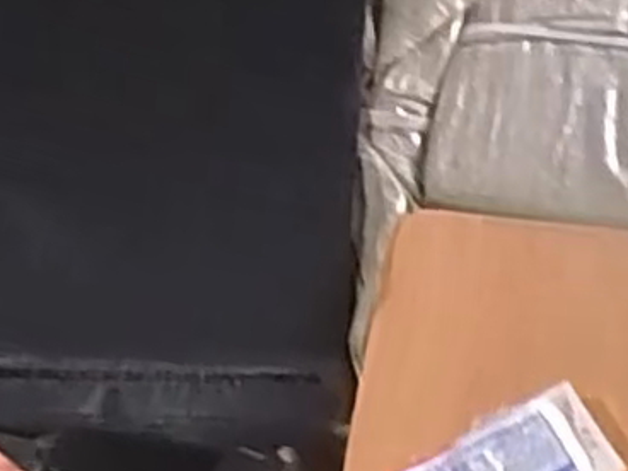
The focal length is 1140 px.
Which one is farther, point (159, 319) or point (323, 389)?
point (159, 319)

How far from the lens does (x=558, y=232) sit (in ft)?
2.752

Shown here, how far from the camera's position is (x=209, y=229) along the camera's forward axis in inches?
36.21

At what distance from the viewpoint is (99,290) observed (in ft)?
2.997

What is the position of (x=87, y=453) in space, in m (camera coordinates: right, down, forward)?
(-0.073, 0.071, 0.386)

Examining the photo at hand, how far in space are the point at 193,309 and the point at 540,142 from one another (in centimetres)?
30.3

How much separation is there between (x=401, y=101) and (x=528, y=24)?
0.139m

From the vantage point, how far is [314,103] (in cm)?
92.9

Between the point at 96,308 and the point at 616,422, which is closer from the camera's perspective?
the point at 616,422

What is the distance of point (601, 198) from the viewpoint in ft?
2.805

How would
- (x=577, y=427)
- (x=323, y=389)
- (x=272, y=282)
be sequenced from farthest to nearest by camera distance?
(x=272, y=282), (x=323, y=389), (x=577, y=427)

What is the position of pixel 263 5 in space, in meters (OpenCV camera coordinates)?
(-0.041, -0.190, 0.952)

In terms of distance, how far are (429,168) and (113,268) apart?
258mm

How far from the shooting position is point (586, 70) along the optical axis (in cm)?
93.7

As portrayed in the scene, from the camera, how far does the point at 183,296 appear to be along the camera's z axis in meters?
0.910

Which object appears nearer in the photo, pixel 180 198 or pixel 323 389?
pixel 323 389

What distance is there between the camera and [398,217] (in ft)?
2.824

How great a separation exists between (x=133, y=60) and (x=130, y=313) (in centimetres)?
20.8

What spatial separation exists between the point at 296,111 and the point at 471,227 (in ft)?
0.594

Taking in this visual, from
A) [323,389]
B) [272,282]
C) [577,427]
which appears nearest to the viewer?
[577,427]

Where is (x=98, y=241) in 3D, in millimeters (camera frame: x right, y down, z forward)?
(-166, 4, 915)

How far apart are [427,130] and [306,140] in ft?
0.326

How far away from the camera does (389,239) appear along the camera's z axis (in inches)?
33.56
